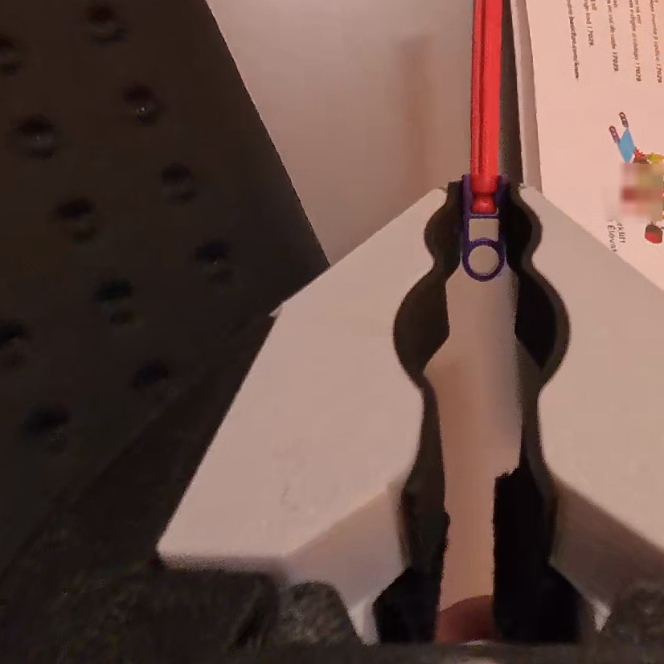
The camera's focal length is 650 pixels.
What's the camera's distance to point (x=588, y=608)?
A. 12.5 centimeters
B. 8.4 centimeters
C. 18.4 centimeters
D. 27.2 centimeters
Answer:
C.
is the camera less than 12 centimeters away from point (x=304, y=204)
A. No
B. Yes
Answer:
A.
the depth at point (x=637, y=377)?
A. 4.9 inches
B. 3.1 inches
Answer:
B.
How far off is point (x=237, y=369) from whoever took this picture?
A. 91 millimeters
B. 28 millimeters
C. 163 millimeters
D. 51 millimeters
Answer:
A.
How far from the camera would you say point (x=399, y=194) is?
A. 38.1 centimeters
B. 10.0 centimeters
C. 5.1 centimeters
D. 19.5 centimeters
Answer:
D.
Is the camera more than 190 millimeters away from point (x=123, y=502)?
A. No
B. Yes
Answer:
A.
